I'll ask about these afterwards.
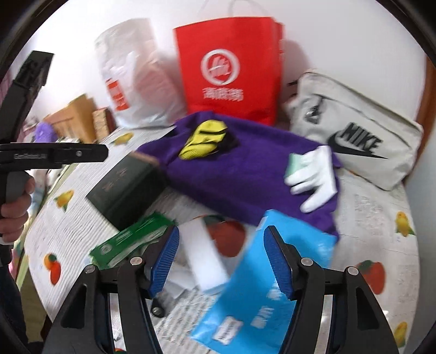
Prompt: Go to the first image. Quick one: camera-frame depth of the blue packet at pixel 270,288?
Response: 4.7 inches from the camera.

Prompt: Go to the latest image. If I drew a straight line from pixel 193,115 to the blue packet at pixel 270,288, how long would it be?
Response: roughly 15.6 inches

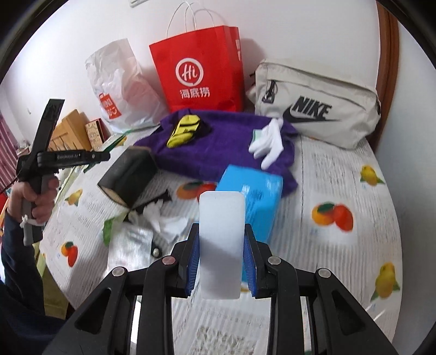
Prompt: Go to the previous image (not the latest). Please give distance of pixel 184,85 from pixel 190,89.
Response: I get 0.8 inches.

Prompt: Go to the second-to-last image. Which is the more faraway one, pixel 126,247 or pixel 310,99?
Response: Pixel 310,99 is deeper.

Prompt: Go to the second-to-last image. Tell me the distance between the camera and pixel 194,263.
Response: Pixel 194,263 sits about 5.9 inches away.

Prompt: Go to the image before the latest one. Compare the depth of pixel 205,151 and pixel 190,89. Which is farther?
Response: Pixel 190,89 is the more distant one.

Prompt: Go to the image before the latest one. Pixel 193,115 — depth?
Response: About 15.5 inches from the camera.

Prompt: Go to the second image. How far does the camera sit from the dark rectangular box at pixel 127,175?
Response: It's about 11.1 inches away.

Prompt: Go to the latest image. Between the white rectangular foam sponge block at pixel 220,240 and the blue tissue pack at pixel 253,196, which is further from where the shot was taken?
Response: The blue tissue pack is more distant.

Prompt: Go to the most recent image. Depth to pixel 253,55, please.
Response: Looks like 15.6 inches.

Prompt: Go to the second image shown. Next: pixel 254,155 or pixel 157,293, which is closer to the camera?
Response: Pixel 157,293 is closer to the camera.

